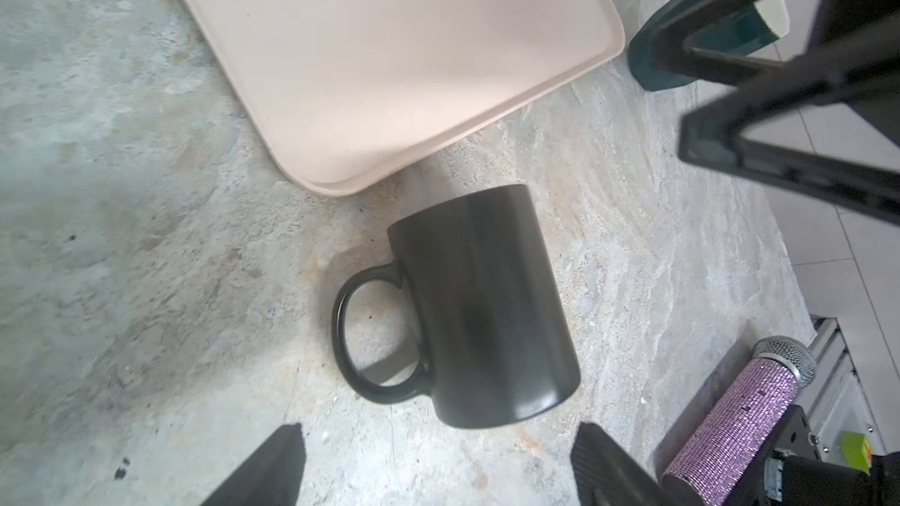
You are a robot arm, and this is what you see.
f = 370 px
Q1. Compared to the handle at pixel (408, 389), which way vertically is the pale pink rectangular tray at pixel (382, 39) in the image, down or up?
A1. up

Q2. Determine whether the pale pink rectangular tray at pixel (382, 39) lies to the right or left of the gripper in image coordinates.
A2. left

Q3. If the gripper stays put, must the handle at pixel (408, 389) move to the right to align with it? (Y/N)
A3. Y

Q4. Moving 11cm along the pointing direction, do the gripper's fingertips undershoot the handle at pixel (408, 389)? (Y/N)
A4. N

